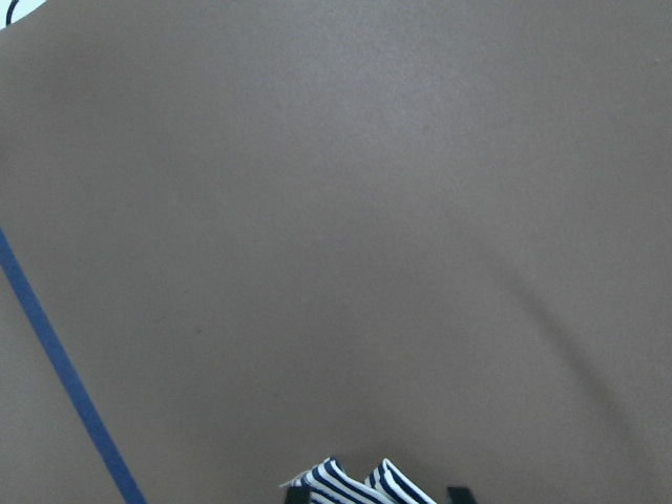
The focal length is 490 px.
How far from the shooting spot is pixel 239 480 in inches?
9.21

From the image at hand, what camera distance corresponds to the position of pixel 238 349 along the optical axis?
24.2cm

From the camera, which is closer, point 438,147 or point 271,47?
point 438,147

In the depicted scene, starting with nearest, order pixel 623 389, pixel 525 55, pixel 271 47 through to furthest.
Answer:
pixel 623 389 < pixel 525 55 < pixel 271 47

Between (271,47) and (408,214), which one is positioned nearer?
(408,214)

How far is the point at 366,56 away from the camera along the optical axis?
0.247 meters

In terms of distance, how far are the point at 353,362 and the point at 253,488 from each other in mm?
77

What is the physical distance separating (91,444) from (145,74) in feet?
0.655

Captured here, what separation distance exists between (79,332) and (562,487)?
0.247 m

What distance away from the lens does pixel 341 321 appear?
0.234 meters

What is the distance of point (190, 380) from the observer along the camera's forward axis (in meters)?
0.244

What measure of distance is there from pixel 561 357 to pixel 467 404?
4.6 cm

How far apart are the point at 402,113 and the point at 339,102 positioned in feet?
0.107

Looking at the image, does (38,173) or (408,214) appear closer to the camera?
(408,214)

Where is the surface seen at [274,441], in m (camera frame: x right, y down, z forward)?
(-0.030, 0.092, 0.233)

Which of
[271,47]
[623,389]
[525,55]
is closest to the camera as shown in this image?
[623,389]

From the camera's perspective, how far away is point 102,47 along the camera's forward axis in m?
0.274

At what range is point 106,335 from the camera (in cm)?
25.5

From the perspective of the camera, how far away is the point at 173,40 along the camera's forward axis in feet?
0.876

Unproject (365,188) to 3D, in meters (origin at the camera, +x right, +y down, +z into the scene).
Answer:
(0.014, -0.031, 0.239)

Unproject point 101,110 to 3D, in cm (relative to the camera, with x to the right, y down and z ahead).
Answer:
(-13.1, -7.8, 27.0)

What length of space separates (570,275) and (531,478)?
0.091 m

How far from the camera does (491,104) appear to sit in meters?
0.233
